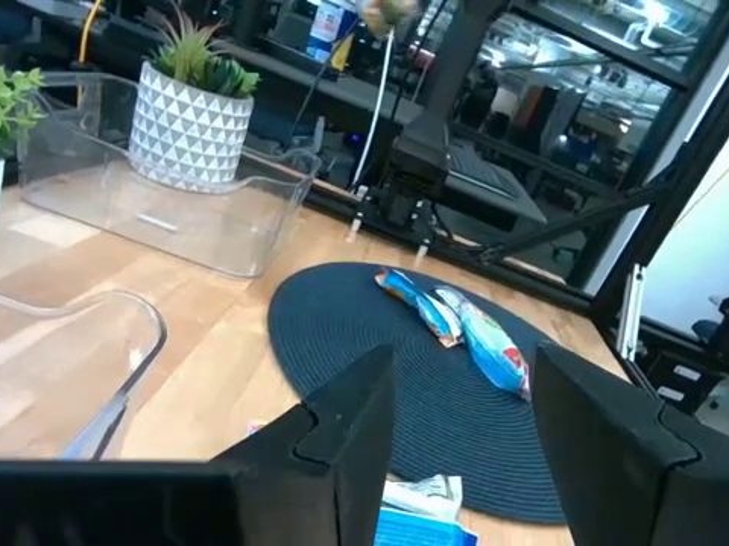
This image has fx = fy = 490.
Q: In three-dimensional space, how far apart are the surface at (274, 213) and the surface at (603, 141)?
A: Approx. 139.0 inches
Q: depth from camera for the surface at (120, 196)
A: Approx. 18.4 inches
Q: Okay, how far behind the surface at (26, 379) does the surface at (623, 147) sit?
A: Approx. 120.7 inches
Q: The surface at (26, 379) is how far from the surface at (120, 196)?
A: Approx. 8.4 inches
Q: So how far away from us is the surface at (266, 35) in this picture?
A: Approx. 45.7 inches
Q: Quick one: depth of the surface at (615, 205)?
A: Approx. 28.1 inches
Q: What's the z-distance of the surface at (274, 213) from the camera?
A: Approx. 18.6 inches
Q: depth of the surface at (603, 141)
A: Approx. 133.1 inches
